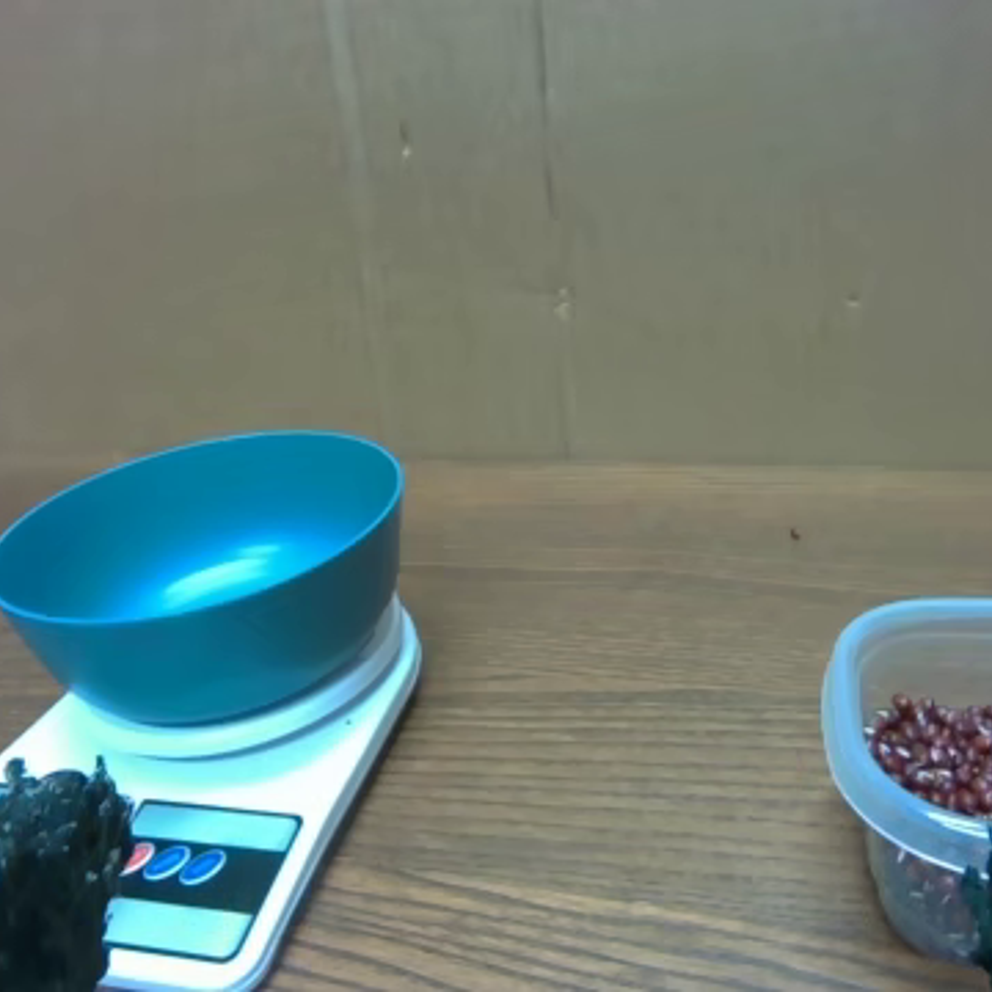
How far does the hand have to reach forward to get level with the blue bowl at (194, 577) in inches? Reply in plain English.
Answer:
That'd be 12.0 inches.
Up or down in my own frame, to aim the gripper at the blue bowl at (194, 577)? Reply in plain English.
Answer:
To aim directly at the blue bowl at (194, 577), the end effector must shift, in its own frame, down.
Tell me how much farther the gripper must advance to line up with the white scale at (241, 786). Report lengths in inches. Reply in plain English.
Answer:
7.4 inches from the fingertips.
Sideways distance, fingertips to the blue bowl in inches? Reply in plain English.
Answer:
Best guess: 7.3 inches to the left.
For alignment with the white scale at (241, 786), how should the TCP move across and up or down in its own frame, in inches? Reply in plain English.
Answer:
Move the gripper 4.9 inches to the left and 6.7 inches down.
